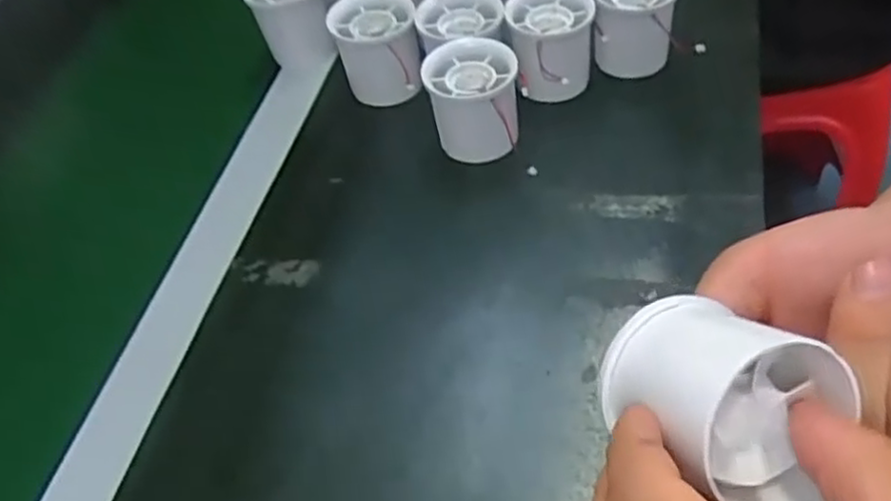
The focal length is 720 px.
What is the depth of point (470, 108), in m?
0.424
